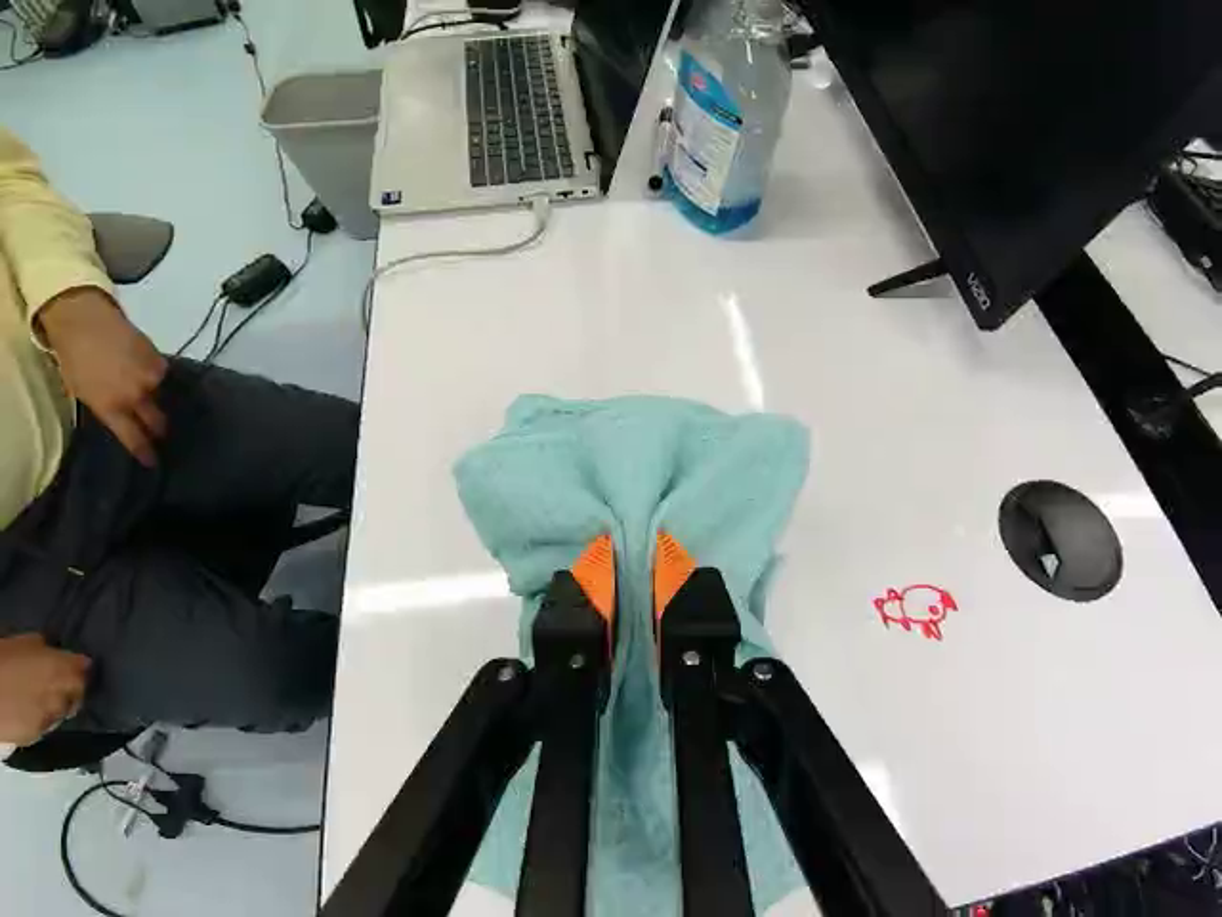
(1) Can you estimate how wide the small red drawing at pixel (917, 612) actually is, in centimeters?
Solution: 3.3
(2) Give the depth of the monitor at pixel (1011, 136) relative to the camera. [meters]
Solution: 0.303
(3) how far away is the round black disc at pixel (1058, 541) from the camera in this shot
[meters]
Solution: 0.322
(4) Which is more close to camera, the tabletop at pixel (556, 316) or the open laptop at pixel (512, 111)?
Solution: tabletop
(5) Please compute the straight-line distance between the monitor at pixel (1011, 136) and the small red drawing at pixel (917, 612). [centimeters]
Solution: 33.0
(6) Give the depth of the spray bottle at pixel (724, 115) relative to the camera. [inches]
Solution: 13.9
